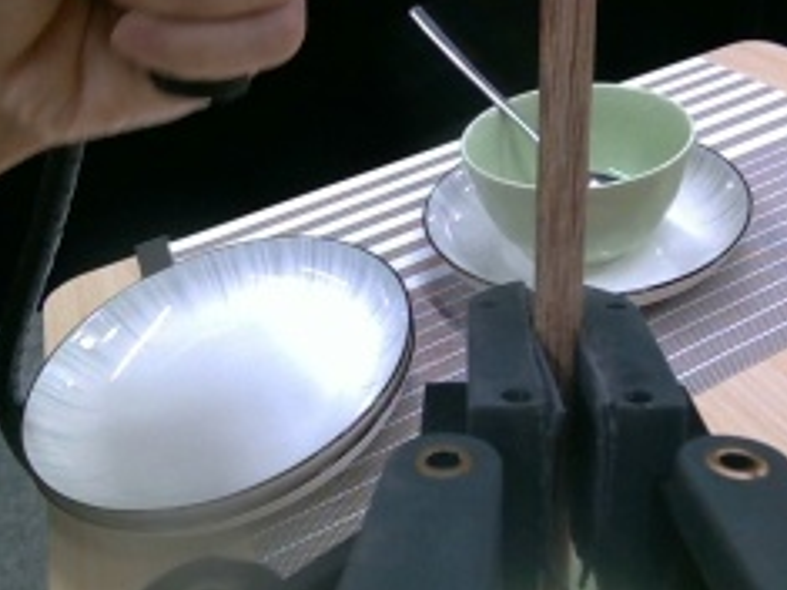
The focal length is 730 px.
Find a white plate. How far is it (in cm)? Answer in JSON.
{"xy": [212, 393], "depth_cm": 35.3}
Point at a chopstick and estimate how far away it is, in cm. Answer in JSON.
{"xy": [557, 175], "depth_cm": 8.9}
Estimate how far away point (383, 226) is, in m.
0.48
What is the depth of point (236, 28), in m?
0.17
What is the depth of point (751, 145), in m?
0.49
